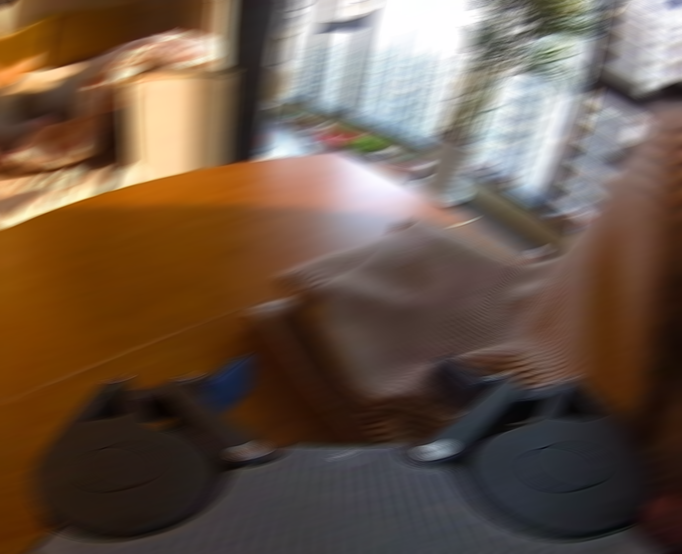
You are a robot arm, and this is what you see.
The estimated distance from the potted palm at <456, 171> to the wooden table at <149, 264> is 1.836 metres.
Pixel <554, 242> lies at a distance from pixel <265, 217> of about 1.938 metres.
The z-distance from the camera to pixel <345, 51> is 2.505 metres.
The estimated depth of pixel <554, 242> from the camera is 1.644 metres.
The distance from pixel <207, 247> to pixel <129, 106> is 0.492 metres.
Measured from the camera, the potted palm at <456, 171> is 1.728 metres away.
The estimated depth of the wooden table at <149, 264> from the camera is 0.226 metres.
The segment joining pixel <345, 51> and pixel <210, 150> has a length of 2.692 metres.
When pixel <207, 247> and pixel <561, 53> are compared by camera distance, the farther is pixel <561, 53>.
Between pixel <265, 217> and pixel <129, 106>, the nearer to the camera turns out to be pixel <265, 217>.
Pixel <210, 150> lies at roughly 0.651 metres from the camera.
